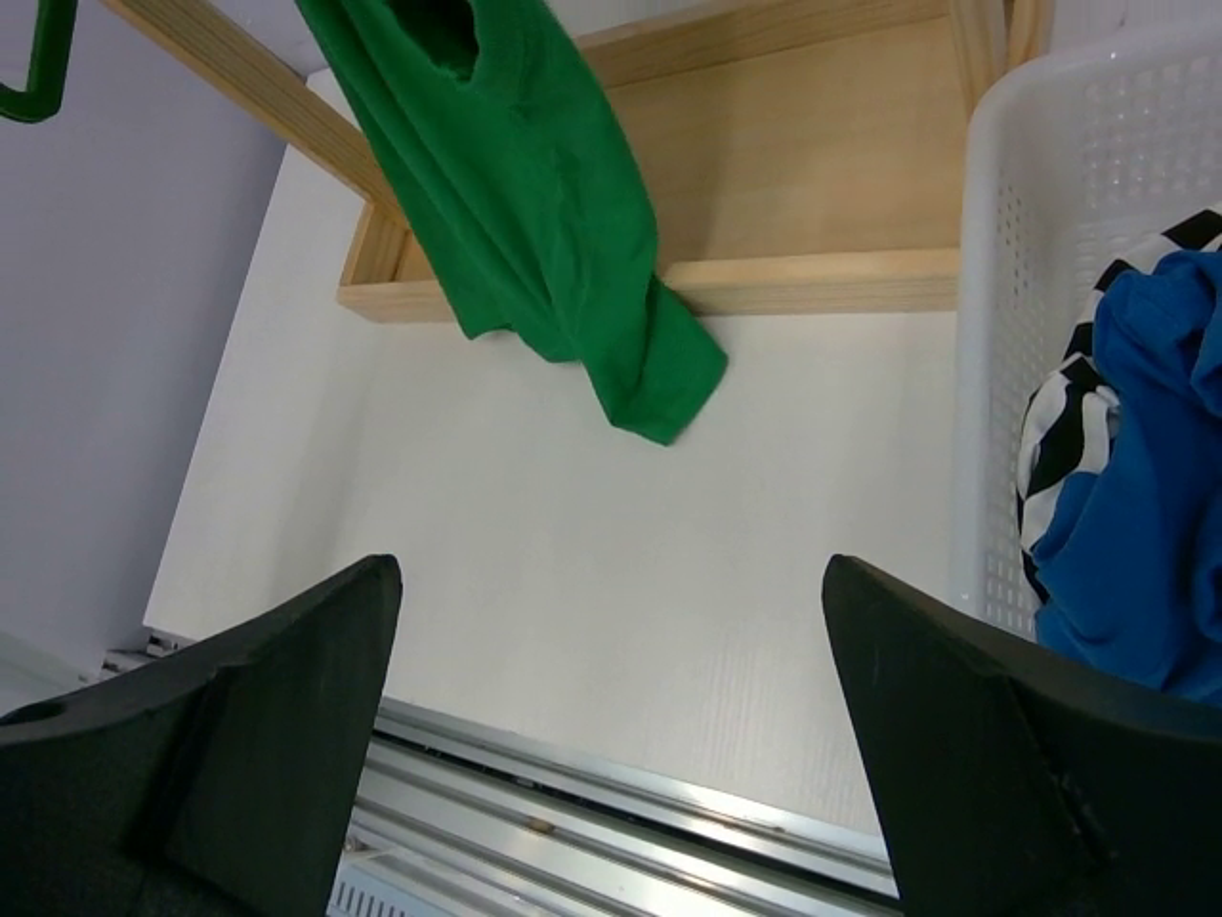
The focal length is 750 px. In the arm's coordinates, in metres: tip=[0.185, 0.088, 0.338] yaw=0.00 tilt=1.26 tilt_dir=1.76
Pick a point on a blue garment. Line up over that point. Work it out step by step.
Blue garment: pixel (1127, 554)
Going straight down, the gripper lands at: (909, 666)
Gap right in the image: about 0.103 m
Gap up in the image: about 0.029 m
Image right, in the arm's axes = (cos(yaw), sin(yaw)) = (cos(0.00), sin(0.00)) = (1.000, 0.000)
Image up, in the arm's axes = (-sin(yaw), cos(yaw)) = (0.000, 1.000)
Move = gap right * image right + gap up * image up = 0.103 * (1.000, 0.000) + 0.029 * (0.000, 1.000) = (0.103, 0.029) m
Target = tip + move = (0.185, 0.088) + (0.103, 0.029) = (0.288, 0.117) m
Distance to move = sqrt(0.103^2 + 0.029^2) = 0.107 m
Lined up before the move (within 0.02 m)? 0.107 >= 0.02, so no
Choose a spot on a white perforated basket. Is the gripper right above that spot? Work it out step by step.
White perforated basket: pixel (1096, 142)
Going straight down, the gripper lands at: (909, 666)
Gap right in the image: about 0.136 m
Gap up in the image: about 0.252 m
Image right, in the arm's axes = (cos(yaw), sin(yaw)) = (cos(0.00), sin(0.00)) = (1.000, 0.000)
Image up, in the arm's axes = (-sin(yaw), cos(yaw)) = (0.000, 1.000)
Move = gap right * image right + gap up * image up = 0.136 * (1.000, 0.000) + 0.252 * (0.000, 1.000) = (0.136, 0.252) m
Target = tip + move = (0.185, 0.088) + (0.136, 0.252) = (0.321, 0.340) m
Distance to move = sqrt(0.136^2 + 0.252^2) = 0.286 m
Lined up (within 0.02 m)? 0.286 >= 0.02, so no
